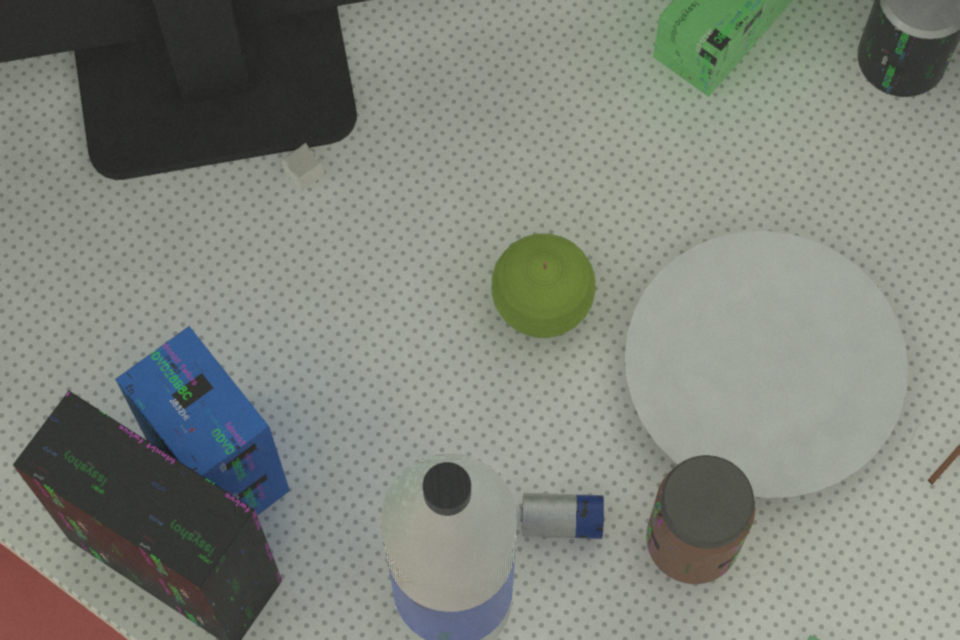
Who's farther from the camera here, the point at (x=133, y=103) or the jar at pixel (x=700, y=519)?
the point at (x=133, y=103)
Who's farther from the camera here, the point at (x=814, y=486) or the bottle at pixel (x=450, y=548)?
the point at (x=814, y=486)
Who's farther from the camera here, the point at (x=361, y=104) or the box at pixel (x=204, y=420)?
the point at (x=361, y=104)
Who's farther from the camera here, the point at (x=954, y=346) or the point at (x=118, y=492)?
the point at (x=954, y=346)
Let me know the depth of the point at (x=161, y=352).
1.46 meters
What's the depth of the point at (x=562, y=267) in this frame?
1.58 meters
